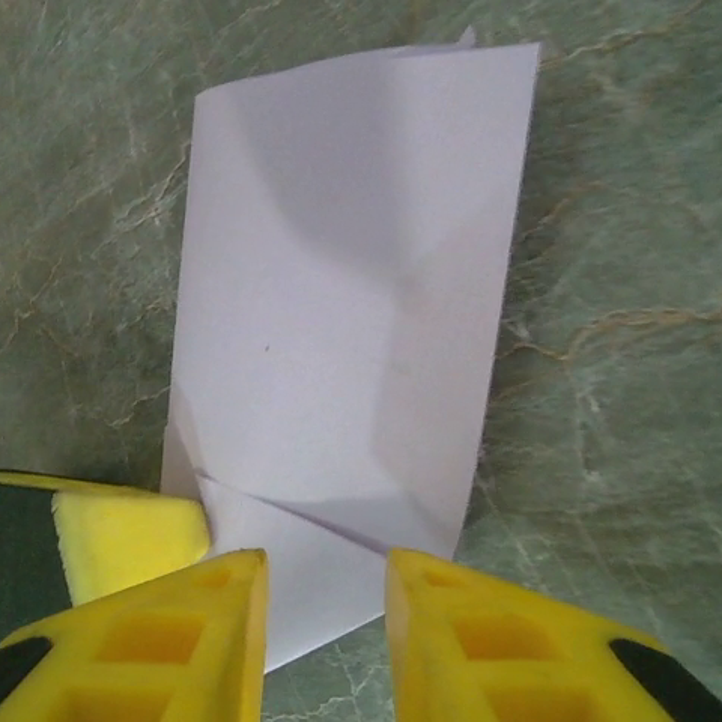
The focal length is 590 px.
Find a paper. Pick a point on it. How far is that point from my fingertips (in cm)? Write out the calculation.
Where the fingertips would meet: pixel (328, 577), depth ≈ 9.3 cm
Paper: pixel (355, 179), depth ≈ 13.7 cm
Ahead = object depth − fingertip depth = 13.7 − 9.3 = 4.4 cm
Right of the fingertips ≈ 0.6 cm
Down from the fingertips ≈ -7.6 cm
Straight-line distance = √(ahead² + right² + down²) = √(4.4² + 0.6² + (-7.6)²) = 8.8 cm
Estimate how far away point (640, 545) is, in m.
0.107
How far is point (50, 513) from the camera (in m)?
0.136
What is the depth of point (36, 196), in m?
0.228
